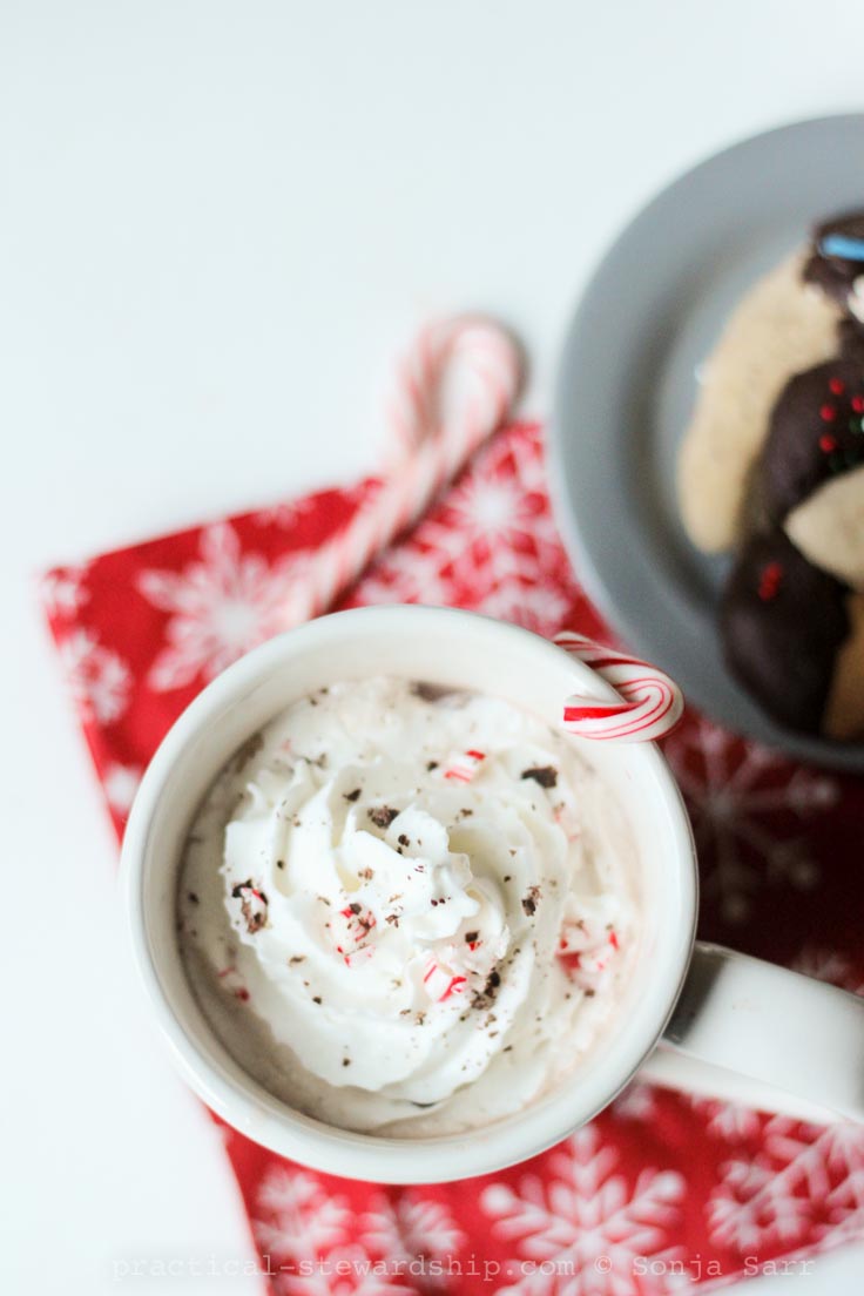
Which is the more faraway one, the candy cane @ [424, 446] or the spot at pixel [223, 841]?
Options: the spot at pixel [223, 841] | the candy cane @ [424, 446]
the candy cane @ [424, 446]

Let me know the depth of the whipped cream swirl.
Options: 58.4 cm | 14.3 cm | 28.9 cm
28.9 cm

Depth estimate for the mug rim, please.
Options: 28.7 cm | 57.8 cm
28.7 cm

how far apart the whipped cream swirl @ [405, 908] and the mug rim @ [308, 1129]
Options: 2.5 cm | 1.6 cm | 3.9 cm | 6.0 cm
3.9 cm

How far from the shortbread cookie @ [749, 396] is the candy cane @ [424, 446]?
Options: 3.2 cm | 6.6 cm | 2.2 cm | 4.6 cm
6.6 cm

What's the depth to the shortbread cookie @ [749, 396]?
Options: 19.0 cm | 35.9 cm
35.9 cm

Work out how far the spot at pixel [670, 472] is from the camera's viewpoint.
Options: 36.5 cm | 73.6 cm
36.5 cm

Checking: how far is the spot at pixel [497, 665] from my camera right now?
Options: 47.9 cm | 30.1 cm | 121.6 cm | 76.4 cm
30.1 cm

